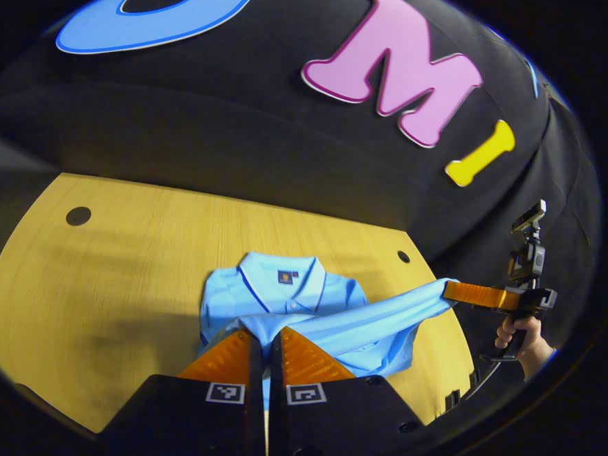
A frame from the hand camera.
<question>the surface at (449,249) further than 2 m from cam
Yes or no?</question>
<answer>No.</answer>
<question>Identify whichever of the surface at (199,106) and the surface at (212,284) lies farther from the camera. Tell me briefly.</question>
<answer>The surface at (212,284) is farther.</answer>
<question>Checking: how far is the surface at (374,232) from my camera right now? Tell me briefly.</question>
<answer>The surface at (374,232) sits about 0.689 m away.</answer>
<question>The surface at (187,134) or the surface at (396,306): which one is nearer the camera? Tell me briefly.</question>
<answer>The surface at (396,306) is closer.</answer>
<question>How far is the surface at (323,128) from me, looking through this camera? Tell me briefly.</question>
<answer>About 0.334 m from the camera.</answer>
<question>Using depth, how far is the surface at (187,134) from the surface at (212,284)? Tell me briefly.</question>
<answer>Close to 0.278 m.</answer>
